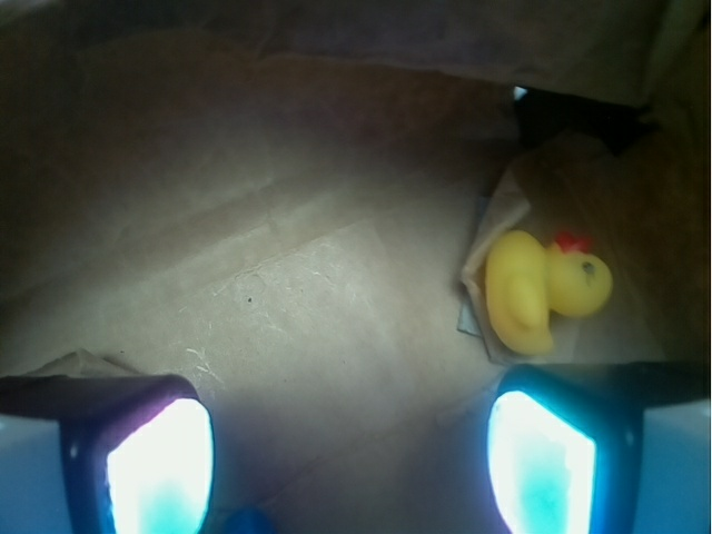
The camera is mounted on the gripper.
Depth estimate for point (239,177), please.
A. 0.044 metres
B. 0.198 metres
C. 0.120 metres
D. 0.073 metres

C.

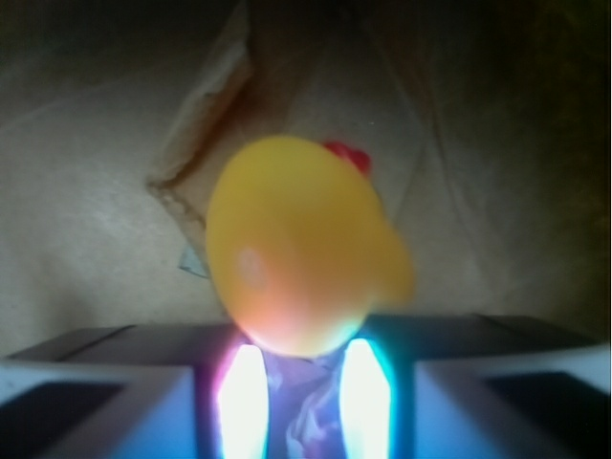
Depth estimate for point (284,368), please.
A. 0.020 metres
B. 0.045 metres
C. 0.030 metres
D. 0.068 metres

D.

